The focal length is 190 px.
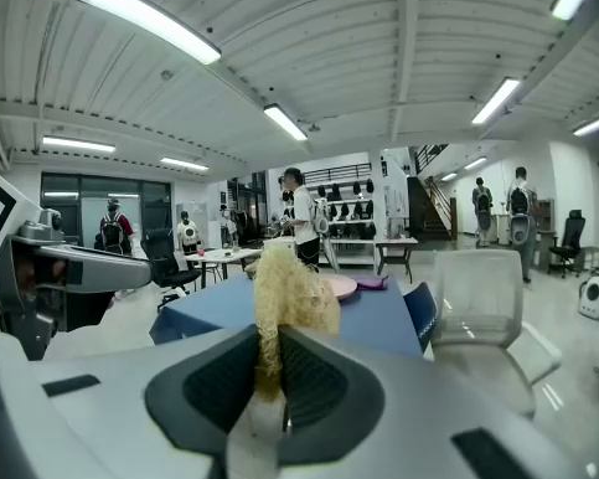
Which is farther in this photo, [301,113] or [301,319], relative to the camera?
[301,113]

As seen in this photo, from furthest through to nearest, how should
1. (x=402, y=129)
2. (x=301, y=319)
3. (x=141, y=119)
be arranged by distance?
(x=402, y=129) → (x=141, y=119) → (x=301, y=319)

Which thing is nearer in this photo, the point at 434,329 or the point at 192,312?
the point at 434,329

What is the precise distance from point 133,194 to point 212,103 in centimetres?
383.0

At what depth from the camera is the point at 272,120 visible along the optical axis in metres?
2.904

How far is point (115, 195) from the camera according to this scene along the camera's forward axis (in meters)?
3.412

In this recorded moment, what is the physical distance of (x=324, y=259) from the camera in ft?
13.288

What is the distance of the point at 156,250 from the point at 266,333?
9.052ft

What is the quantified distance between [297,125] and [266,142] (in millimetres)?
1452

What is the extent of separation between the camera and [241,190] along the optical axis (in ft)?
17.310

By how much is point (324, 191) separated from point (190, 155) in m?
3.191

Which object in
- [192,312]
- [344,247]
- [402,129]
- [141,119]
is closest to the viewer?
[192,312]

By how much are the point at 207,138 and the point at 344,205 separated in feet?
10.089

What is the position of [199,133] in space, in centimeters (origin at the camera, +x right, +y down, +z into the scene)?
(-183.0, -200.4, 287.5)

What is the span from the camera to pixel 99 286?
0.342ft

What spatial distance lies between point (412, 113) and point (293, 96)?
6.892 feet

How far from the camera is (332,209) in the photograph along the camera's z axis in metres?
3.859

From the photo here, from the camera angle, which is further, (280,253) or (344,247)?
(344,247)

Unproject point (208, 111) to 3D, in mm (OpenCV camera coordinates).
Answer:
(-1327, -1978, 2282)

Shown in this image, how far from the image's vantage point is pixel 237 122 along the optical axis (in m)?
2.778

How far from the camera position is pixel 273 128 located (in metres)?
3.185

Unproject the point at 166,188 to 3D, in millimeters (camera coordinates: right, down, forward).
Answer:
(-4067, -1603, 4767)

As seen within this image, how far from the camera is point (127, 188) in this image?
3684 mm
